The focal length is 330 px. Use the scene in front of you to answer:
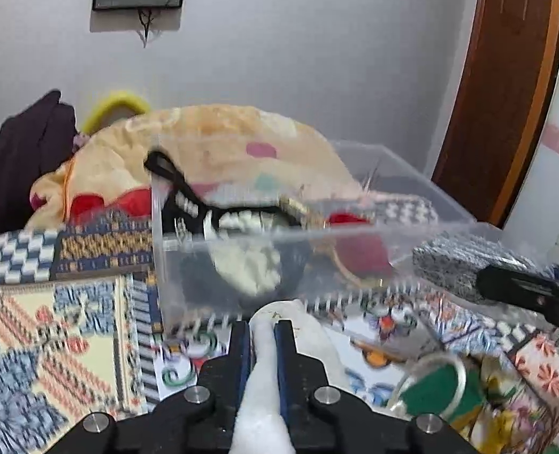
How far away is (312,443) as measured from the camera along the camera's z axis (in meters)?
0.062

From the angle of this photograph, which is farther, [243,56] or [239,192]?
[243,56]

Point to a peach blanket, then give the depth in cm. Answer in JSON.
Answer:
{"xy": [210, 144], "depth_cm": 30.3}

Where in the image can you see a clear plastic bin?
(317, 272)

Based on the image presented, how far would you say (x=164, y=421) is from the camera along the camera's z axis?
64 millimetres

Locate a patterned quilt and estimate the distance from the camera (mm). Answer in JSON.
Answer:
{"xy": [12, 374], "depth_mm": 143}

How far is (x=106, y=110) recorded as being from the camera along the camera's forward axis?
1.308 metres

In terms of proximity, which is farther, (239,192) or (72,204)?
(72,204)

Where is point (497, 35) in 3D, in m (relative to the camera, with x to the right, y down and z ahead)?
(1.451, -1.289, 1.542)

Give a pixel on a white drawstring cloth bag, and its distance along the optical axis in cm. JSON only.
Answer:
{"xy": [263, 416], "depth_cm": 6.7}

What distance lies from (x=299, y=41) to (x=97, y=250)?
1621 millimetres

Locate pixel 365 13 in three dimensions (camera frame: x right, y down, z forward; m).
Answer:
(0.496, -1.210, 1.532)

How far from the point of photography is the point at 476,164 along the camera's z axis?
6.279ft

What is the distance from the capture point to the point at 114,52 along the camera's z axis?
3.938 feet

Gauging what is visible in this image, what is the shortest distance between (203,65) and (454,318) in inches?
60.04

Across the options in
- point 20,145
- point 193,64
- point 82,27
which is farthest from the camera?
point 193,64

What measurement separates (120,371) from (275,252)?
0.121 m

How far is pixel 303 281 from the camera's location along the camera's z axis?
0.220 m

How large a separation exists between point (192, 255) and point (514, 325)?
310 mm

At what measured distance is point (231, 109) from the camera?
33.84 inches

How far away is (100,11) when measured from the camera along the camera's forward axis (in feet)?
3.482
